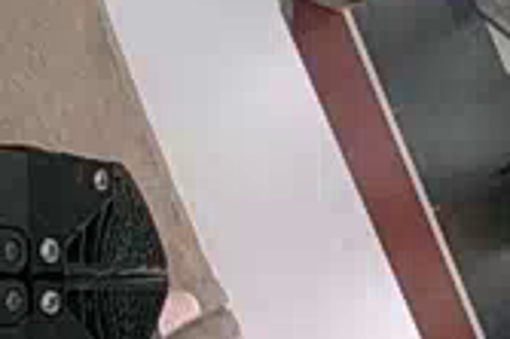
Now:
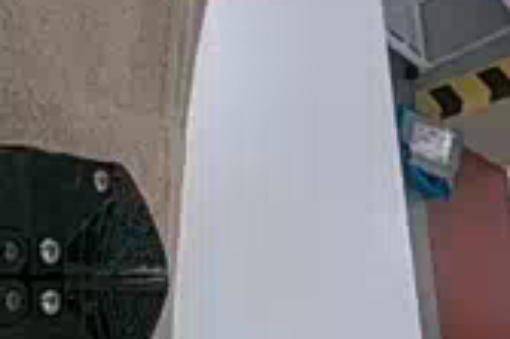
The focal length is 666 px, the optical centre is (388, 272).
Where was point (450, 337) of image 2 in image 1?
hidden
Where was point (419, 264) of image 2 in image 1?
hidden
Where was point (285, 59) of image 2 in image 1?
out of view
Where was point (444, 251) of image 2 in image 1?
hidden
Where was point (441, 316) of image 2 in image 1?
hidden
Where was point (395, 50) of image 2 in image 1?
out of view
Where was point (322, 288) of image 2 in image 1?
out of view
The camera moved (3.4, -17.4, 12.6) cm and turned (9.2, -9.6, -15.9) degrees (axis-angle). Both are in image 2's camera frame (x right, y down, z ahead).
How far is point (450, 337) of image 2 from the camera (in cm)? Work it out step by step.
Match in image 1: hidden, so can't triangulate
Estimated depth ~ 243.4 cm
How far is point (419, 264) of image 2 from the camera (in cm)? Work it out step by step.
Match in image 1: hidden, so can't triangulate
Estimated depth ~ 227.0 cm
